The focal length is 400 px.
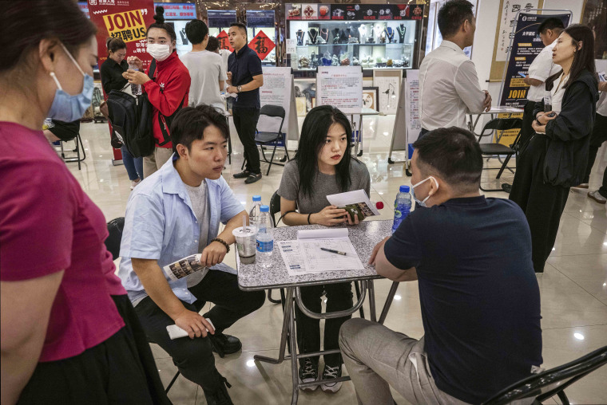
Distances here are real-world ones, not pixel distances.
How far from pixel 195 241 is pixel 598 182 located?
5670 mm

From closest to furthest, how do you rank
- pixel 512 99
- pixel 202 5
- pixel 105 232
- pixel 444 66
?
1. pixel 105 232
2. pixel 444 66
3. pixel 512 99
4. pixel 202 5

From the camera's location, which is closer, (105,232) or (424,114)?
(105,232)

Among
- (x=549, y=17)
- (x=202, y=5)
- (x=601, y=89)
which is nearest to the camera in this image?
(x=601, y=89)

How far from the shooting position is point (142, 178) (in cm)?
450

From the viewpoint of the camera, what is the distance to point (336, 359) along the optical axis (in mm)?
2221

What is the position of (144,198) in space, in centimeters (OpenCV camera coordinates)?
(-67, -2, 169)

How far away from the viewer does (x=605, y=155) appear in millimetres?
6660

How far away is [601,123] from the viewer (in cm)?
450

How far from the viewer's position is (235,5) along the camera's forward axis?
763cm

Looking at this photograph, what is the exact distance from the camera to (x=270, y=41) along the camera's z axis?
7.89m

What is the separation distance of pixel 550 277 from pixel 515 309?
7.45 ft

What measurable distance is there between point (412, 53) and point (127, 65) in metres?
5.78

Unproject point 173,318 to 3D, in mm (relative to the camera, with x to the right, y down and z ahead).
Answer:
(-550, 493, 1712)

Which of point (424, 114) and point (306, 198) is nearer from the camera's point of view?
point (306, 198)

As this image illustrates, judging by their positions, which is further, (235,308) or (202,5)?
(202,5)

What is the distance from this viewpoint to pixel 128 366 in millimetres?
1049

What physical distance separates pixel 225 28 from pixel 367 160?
157 inches

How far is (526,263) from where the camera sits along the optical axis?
1.34 meters

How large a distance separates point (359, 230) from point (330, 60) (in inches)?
274

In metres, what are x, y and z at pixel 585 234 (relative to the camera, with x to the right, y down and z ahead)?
(2.72, 0.31, 3.89)

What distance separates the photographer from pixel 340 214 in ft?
6.79

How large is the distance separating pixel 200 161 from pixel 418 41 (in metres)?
7.75
